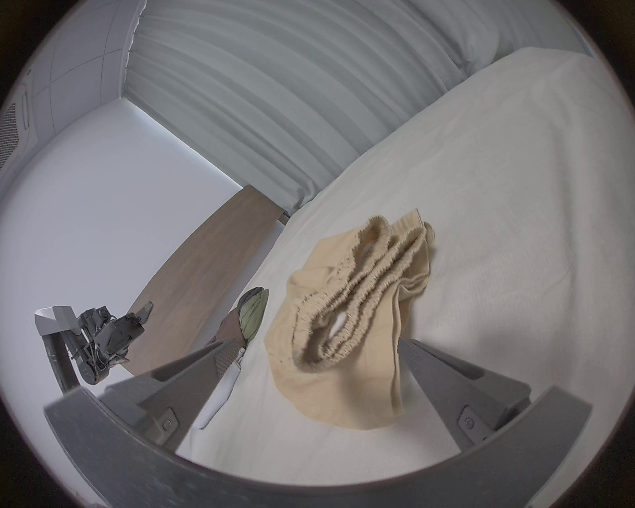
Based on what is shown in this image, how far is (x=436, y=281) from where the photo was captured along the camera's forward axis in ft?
0.45

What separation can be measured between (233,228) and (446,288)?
1232 mm

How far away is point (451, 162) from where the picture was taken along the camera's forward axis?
214 mm

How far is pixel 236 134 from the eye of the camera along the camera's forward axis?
1010 mm

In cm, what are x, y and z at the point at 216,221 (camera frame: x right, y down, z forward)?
(-68.6, -23.0, 106.6)

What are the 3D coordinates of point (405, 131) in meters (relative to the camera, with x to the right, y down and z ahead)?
(0.364, -0.508, 0.561)

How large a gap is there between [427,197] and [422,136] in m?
0.34

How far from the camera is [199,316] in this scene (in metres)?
0.80

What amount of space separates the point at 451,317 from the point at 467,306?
0.01 metres

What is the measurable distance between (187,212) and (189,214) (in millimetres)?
22

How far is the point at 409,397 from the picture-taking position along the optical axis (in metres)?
0.09

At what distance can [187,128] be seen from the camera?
3.254 feet

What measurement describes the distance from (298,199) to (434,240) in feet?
3.99

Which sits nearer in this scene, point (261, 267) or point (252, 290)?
point (252, 290)

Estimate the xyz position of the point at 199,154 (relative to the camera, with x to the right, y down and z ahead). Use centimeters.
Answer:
(-103.2, -88.4, 119.1)

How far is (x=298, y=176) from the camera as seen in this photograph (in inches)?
46.21

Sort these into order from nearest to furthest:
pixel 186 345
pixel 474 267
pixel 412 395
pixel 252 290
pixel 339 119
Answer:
pixel 412 395
pixel 474 267
pixel 252 290
pixel 186 345
pixel 339 119

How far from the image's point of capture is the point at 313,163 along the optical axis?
107.4cm

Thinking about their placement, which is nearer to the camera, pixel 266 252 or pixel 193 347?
pixel 193 347

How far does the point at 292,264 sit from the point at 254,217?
860 mm

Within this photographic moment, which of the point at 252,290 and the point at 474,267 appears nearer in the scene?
the point at 474,267

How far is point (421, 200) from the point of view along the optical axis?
0.23m

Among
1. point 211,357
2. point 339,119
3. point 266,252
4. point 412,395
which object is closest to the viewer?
point 211,357
